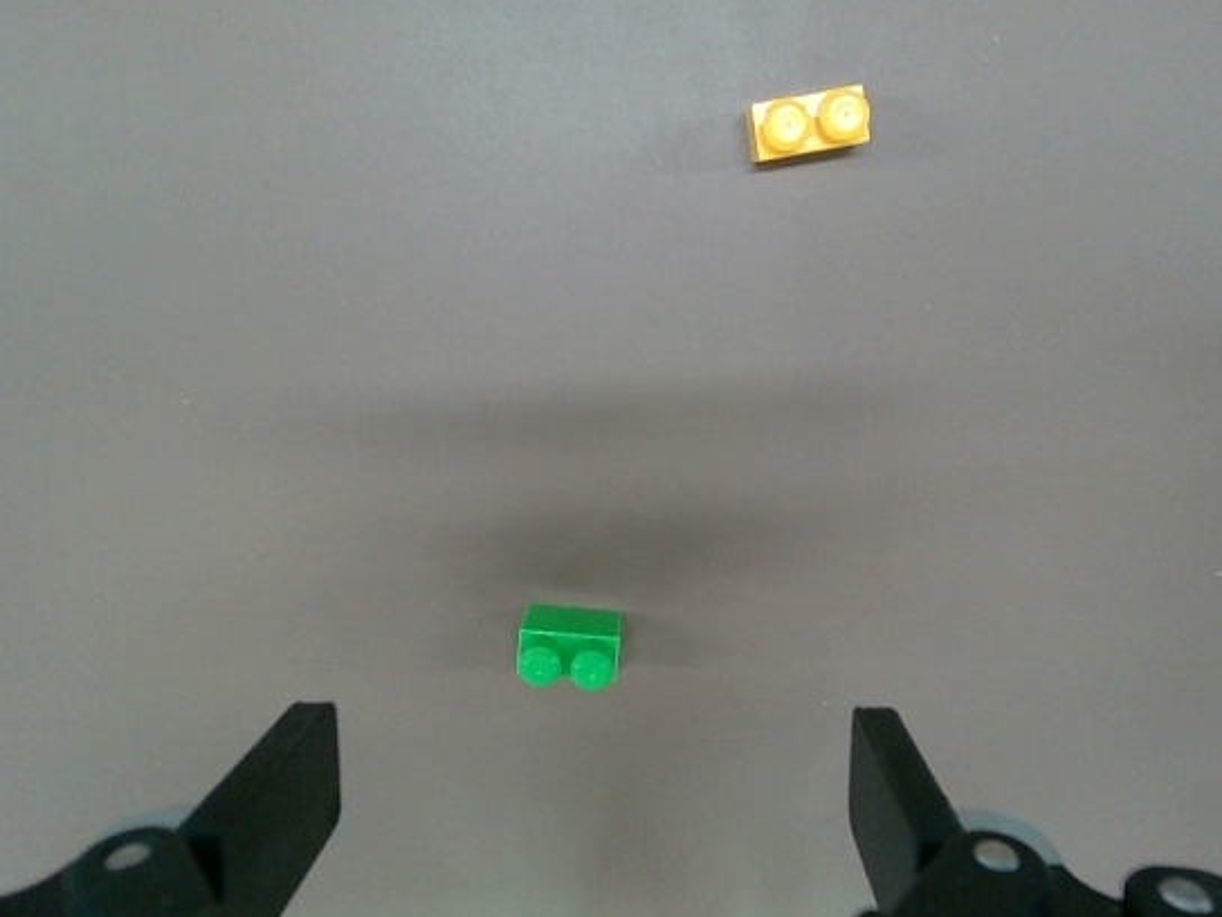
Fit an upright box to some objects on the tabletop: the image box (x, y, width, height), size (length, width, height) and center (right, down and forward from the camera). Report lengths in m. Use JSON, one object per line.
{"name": "green toy brick", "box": [519, 605, 103, 85], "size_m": [0.063, 0.033, 0.049], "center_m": [-0.025, 0.117, 0.564]}

